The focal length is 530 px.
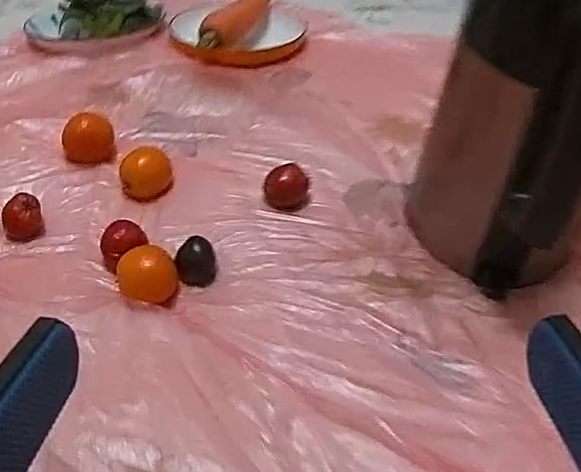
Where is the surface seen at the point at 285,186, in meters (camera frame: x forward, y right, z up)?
(0.383, -0.003, 0.036)

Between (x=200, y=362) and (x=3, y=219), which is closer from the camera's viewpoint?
(x=200, y=362)

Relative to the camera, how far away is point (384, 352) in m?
0.293

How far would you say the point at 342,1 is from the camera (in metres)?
0.775

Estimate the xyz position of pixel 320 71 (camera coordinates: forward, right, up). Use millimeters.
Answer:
(577, 33, 184)

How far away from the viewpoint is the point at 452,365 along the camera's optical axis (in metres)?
0.287

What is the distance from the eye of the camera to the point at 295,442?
0.794 feet

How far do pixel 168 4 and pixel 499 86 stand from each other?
0.558 meters

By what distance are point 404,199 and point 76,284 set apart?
0.259 metres

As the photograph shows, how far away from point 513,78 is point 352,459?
0.225 m

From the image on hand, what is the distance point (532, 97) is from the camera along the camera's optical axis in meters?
0.276

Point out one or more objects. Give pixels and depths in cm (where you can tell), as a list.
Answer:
- dark kettle (544, 113)
- plum (198, 260): 32.6 cm

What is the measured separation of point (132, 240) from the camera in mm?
334

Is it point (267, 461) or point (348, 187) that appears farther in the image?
point (348, 187)

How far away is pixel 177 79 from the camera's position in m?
0.522

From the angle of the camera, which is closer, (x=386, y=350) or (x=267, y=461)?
(x=267, y=461)

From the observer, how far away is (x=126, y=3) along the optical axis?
1.955 ft
